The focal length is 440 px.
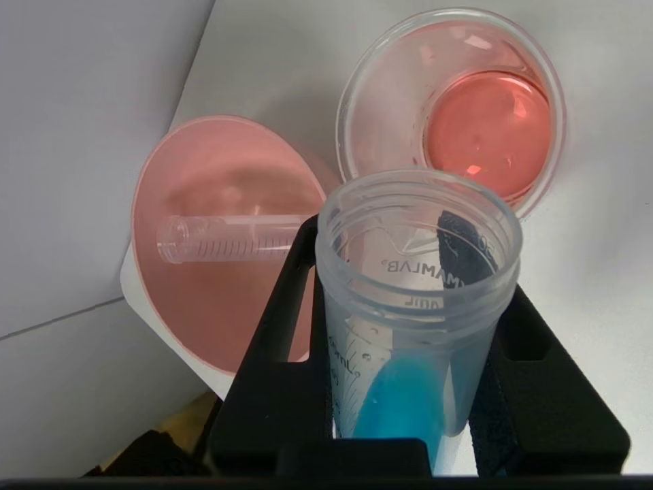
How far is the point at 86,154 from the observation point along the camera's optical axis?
308 millimetres

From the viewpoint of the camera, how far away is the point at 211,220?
0.950 ft

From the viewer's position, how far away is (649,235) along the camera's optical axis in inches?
8.37

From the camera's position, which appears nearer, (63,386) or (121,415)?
(63,386)

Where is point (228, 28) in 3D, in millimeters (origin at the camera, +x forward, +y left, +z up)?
(313, 69, 154)

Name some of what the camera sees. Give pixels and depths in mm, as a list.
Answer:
- emptied tube (230, 237): 286 mm

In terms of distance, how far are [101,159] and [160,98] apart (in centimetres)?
6.2

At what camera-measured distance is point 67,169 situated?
30.5 centimetres

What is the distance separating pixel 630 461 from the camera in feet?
0.775

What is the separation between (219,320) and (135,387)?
388 millimetres

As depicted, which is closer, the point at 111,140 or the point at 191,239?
the point at 191,239

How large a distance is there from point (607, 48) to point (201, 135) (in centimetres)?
22.0

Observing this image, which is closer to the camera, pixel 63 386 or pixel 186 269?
pixel 186 269

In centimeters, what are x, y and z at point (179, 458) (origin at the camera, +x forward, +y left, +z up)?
(111.0, 36.2, -52.9)

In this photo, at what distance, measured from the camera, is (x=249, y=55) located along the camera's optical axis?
30.9 centimetres

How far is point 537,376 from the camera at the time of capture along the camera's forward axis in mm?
72

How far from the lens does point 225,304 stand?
30.6 centimetres

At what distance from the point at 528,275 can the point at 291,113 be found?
18.6cm
